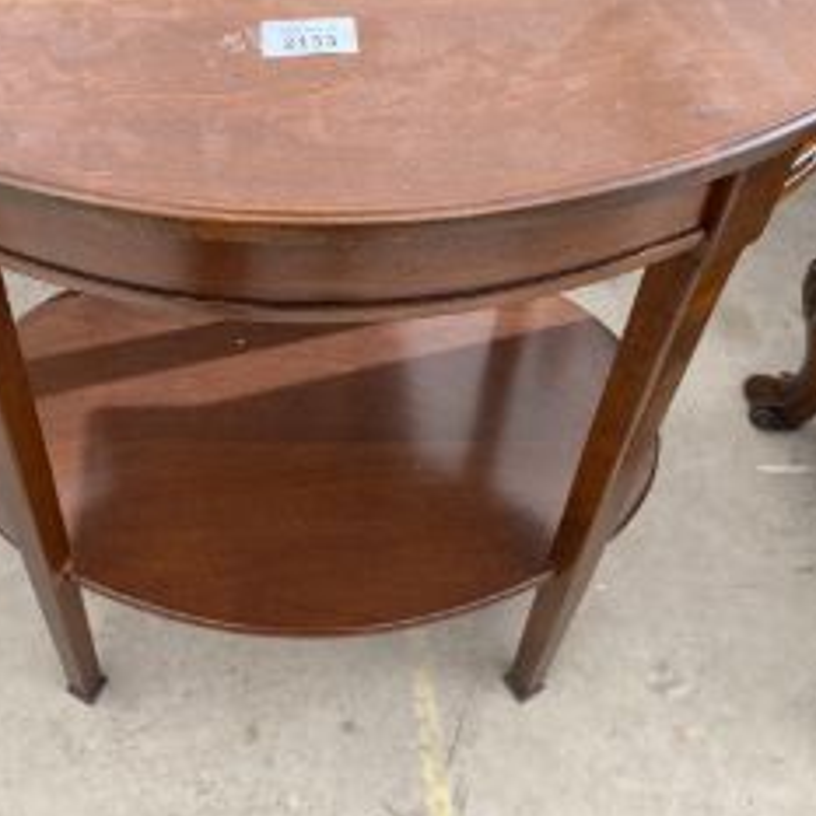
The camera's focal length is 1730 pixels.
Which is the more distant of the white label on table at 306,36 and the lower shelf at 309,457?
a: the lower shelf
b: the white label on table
a
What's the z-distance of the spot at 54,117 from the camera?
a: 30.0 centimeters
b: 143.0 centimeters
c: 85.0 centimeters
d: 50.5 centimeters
c
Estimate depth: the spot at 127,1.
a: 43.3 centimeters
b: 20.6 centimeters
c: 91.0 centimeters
c
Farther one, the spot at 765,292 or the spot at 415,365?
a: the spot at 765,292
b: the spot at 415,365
a
